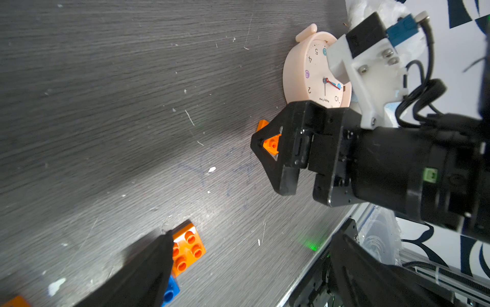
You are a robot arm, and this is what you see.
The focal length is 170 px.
[request] How far does the arm still need to advance before the fingertips are even with the orange brick @ column 189, row 250? [m]
[reply] About 0.044 meters
[request] In your own frame, how far and which ways do you need to move to touch the blue brick @ column 172, row 291? [m]
[reply] 0.061 meters left, 0.069 meters down and 0.011 meters forward
[request] Determine if the orange brick @ column 189, row 250 is positioned left of the end effector.
[reply] Yes
